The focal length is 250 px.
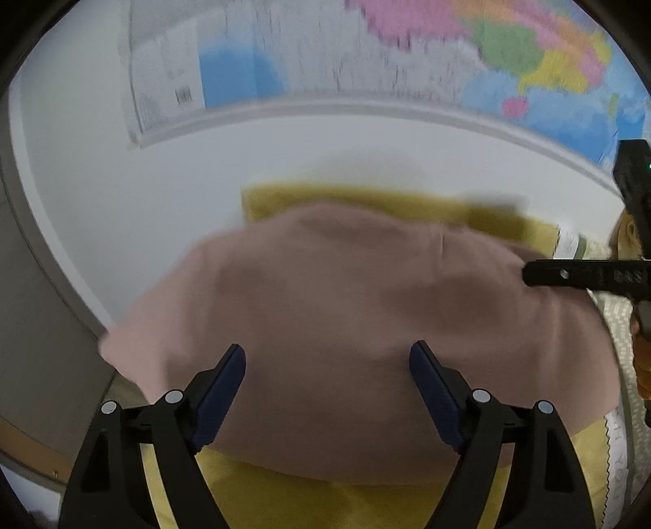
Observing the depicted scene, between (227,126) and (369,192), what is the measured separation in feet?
0.597

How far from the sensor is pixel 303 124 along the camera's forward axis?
0.743ft

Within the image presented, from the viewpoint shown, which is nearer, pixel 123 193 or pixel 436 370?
pixel 436 370

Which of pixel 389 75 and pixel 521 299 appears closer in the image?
pixel 521 299

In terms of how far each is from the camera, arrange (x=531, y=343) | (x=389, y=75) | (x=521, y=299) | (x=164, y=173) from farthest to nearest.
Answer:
1. (x=164, y=173)
2. (x=389, y=75)
3. (x=521, y=299)
4. (x=531, y=343)

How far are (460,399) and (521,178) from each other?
0.908ft

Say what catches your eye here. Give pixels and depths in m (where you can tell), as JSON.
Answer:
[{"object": "dusty-pink garment", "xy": [346, 318], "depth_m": 0.163}, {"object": "yellow cloth", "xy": [366, 505]}, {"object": "coloured map", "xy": [407, 53]}]

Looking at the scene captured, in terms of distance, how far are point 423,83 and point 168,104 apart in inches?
11.25

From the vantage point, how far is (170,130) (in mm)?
231

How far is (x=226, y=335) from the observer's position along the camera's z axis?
168 millimetres

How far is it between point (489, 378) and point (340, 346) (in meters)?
0.099

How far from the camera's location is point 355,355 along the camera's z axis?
14.6 cm

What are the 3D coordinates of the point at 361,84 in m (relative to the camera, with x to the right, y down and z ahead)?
(0.034, -0.188, 0.186)

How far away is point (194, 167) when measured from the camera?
274mm

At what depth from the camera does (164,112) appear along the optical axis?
211 mm

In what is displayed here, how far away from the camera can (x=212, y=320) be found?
0.177m

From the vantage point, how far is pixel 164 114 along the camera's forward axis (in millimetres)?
212

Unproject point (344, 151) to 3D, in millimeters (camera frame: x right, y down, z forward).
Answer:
(20, -138, 244)
